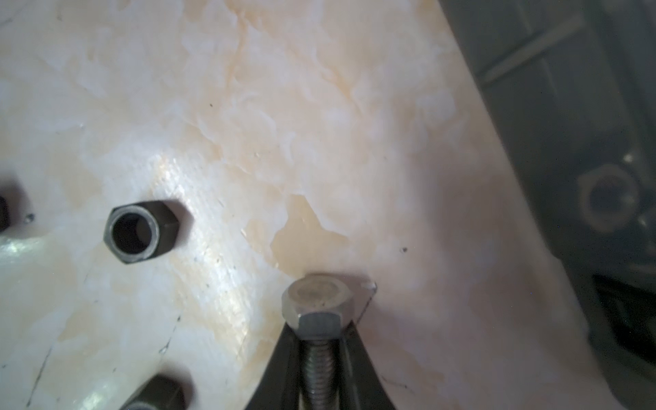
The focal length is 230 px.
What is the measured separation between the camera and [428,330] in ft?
0.333

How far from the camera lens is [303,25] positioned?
97 mm

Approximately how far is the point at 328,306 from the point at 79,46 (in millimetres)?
139

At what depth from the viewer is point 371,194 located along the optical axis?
99 mm

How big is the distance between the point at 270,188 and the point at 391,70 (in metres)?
0.070

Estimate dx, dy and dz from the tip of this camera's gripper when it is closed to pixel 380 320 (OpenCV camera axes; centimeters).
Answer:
(2.8, 0.1, 0.6)

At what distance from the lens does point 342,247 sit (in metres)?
0.100

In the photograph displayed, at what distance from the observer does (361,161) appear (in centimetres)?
9.9

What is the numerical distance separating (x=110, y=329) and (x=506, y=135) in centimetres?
18.2

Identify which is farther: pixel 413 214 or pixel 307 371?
pixel 413 214

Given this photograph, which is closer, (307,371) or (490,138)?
(307,371)

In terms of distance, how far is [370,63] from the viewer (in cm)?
9.8

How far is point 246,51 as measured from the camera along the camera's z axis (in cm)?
9.7

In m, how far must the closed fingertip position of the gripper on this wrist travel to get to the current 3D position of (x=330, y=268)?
0.022

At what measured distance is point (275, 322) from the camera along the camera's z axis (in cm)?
9.9

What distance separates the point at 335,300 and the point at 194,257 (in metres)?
0.062

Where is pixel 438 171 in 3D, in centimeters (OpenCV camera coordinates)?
(5.1, -1.0, 10.0)

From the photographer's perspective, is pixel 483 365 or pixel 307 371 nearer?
pixel 307 371

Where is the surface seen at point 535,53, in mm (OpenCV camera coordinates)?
(66, -40, 70)

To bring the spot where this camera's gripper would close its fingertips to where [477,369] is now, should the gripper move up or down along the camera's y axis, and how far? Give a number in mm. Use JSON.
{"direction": "down", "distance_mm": 23}

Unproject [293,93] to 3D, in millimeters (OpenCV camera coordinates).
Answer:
(-11, -40, 97)

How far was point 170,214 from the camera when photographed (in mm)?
93

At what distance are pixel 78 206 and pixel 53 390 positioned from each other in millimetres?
74

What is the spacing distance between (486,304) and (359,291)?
0.057 metres

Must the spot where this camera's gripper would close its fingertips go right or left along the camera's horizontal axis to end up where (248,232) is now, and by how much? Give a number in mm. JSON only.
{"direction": "left", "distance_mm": 29}
